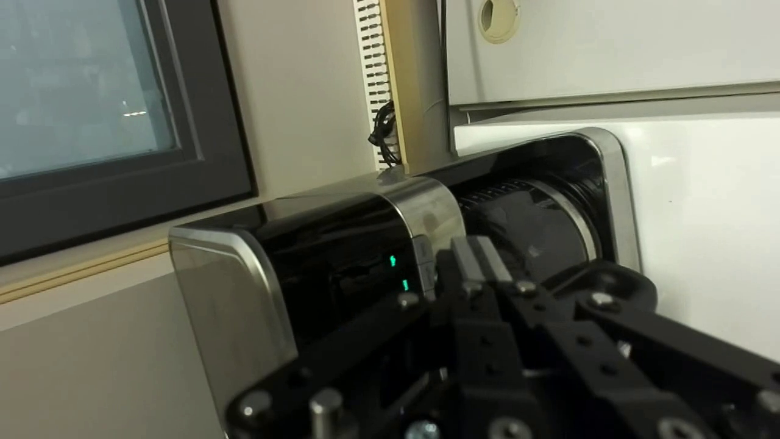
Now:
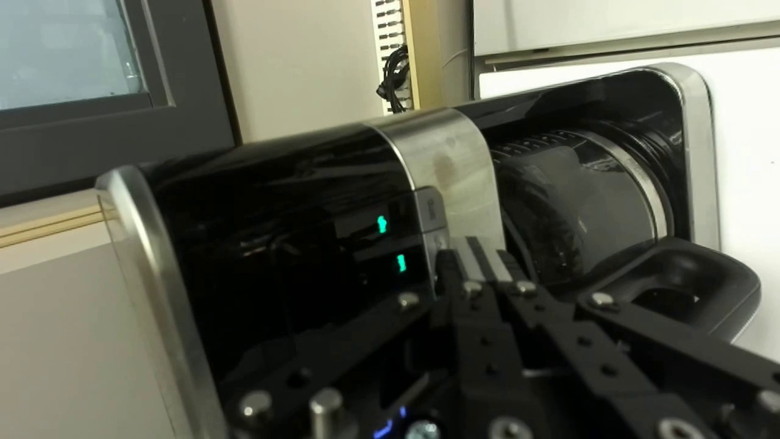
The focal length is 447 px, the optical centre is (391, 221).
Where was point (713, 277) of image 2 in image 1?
[627, 289]
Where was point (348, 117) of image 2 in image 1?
[344, 161]
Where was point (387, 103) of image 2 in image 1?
[377, 148]
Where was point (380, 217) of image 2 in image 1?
[391, 256]
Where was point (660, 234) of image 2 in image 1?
[591, 257]
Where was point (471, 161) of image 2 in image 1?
[447, 214]
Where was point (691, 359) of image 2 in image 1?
on the gripper
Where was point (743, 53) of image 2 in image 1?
[643, 123]
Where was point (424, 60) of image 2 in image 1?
[407, 110]
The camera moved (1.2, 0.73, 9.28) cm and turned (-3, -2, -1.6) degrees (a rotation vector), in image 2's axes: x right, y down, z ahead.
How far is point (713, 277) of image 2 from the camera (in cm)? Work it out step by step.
In image 1: (627, 289)
Lens distortion: small
With the camera's turn undone = (627, 289) rotated by (3, 2, 1.6) degrees = (644, 273)
Parallax in x = 644 - 713 = -69 px
Pixels from centre = 644 - 391 = 253 px
Depth = (focal length · move right - pixels from centre · move ahead) / parallax = (447 · 1.2 - 253 · 9.28) / (-69) = (536.4 - 2347.84) / (-69) = -1811.44 / (-69) = 26.3 cm
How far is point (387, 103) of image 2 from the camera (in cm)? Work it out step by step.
In image 1: (377, 148)
Lens distortion: small
With the camera's turn undone = (377, 148) rotated by (3, 2, 1.6) degrees = (395, 124)
Parallax in y = 124 - 103 = 21 px
Pixels from centre = 124 - 221 = -97 px
Depth = (focal length · move down - pixels from centre · move ahead) / parallax = (447 · 0.73 - (-97) · 9.28) / 21 = (326.31 - (-900.16)) / 21 = 1226.47 / 21 = 58.4 cm
